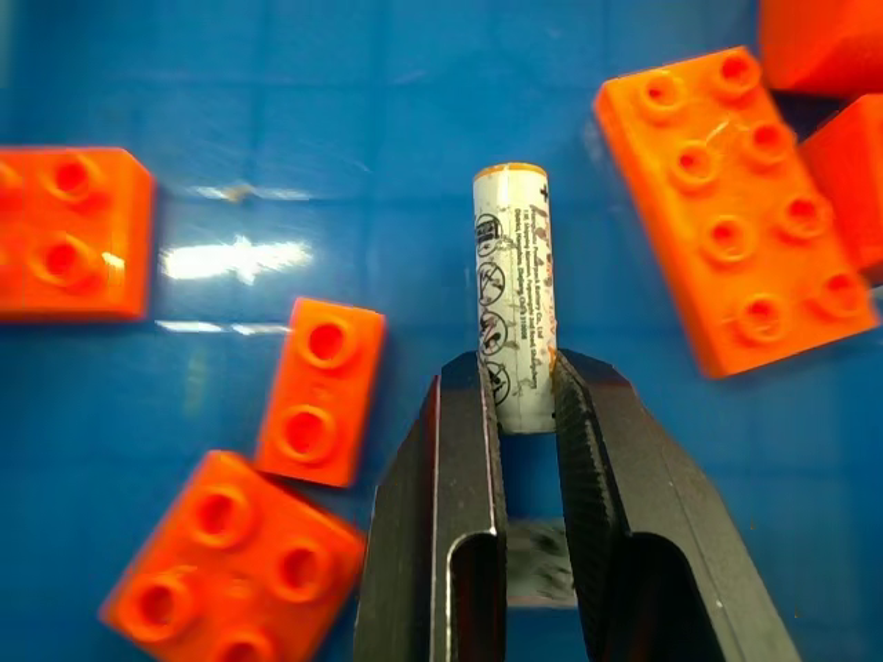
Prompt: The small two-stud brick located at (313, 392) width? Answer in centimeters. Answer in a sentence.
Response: The small two-stud brick located at (313, 392) measures 1.7 centimeters across.

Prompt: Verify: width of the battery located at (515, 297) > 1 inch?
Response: no

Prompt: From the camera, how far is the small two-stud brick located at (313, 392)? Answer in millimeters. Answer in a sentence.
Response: The depth of the small two-stud brick located at (313, 392) is 94 millimeters.

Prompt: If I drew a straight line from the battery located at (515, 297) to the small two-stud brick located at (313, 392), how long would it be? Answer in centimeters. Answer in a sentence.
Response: The small two-stud brick located at (313, 392) lies at a distance from the battery located at (515, 297) of about 3.9 centimeters.

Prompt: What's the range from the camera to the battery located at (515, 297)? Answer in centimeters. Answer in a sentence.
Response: Along the camera's viewing axis, the battery located at (515, 297) is 9.4 centimeters out.

